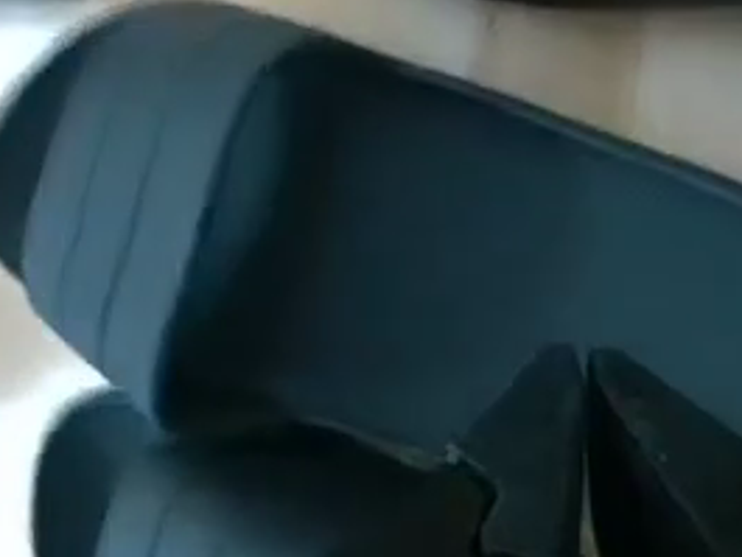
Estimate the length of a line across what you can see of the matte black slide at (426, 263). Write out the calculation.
Real span ≈ 9.0 cm
Opposite edges: (367, 442), (484, 91)
Span in the image = √((484 - 367)² + (442 - 91)²) = 370 px
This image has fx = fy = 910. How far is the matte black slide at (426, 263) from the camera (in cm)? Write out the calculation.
Distance from the camera = focal length · real span / span in the image = 910 · 9.0 / 370 = 22.1 cm
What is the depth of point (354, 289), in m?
0.223
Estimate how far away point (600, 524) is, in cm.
9.0
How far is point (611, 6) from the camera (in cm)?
21.0
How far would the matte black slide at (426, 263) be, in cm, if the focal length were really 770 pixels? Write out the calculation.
Distance from the camera = focal length · real span / span in the image = 770 · 9.0 / 370 = 18.7 cm
